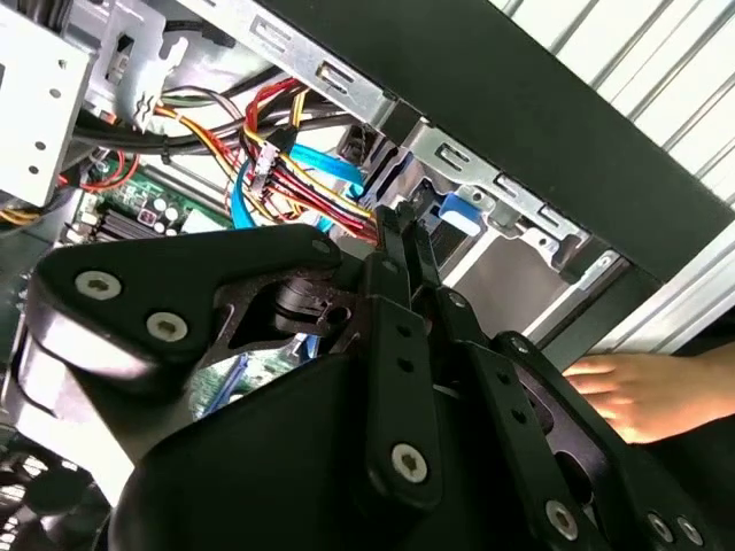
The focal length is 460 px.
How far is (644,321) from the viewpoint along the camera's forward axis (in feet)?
1.369

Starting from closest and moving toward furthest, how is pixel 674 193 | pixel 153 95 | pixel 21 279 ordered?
1. pixel 674 193
2. pixel 153 95
3. pixel 21 279

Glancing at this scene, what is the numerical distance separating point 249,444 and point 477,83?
12.2 cm

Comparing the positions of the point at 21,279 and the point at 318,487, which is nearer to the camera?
the point at 318,487

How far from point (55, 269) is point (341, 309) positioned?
0.064m

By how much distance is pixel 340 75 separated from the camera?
139mm

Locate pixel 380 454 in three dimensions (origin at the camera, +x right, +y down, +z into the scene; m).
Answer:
(0.002, 0.025, 0.064)

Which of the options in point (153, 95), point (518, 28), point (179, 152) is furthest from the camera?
point (179, 152)

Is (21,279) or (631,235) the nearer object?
(631,235)

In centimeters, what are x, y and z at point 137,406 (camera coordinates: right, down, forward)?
(-3.5, 2.0, 6.9)

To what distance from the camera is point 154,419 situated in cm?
6.9

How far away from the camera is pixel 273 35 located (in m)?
0.133

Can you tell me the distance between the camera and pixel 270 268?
9.6 cm

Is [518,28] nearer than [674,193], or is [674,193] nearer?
[518,28]

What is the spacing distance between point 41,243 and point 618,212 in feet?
1.234

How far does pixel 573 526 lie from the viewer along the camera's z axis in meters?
0.067

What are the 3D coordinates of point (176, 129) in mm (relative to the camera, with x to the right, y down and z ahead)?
(-117, -89, 279)

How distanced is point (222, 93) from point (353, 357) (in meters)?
0.258

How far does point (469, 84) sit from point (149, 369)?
121 mm

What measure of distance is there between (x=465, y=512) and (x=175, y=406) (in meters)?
0.049

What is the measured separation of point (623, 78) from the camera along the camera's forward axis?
0.306m

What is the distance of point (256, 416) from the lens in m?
0.069

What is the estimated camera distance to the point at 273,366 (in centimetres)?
40.2
